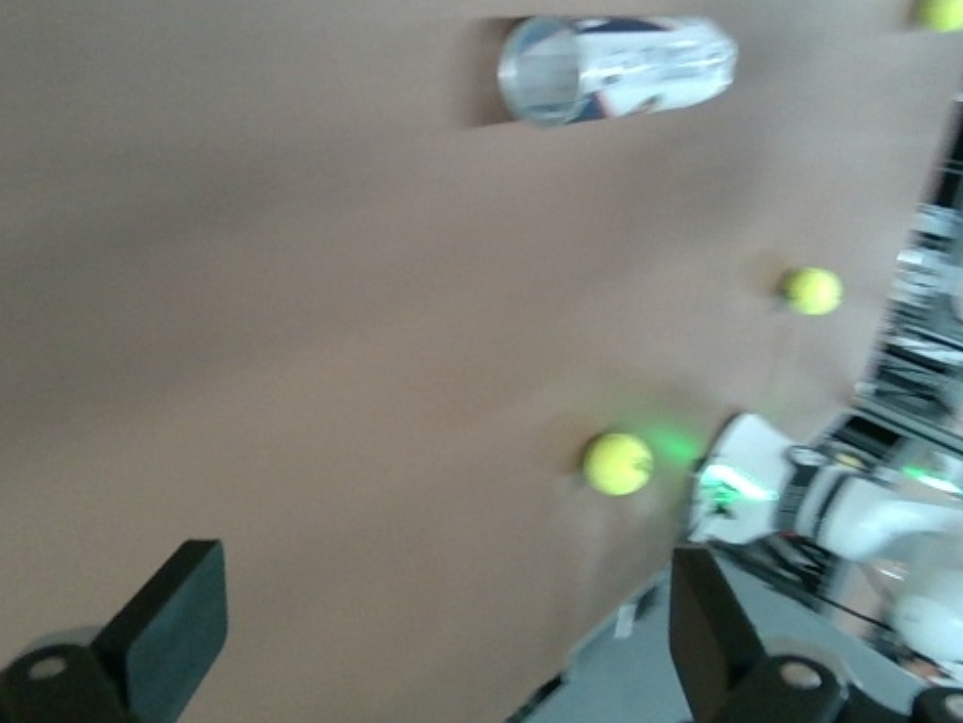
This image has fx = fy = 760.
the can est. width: 69 millimeters
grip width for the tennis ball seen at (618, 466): 73 millimeters
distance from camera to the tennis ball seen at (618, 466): 825 millimeters
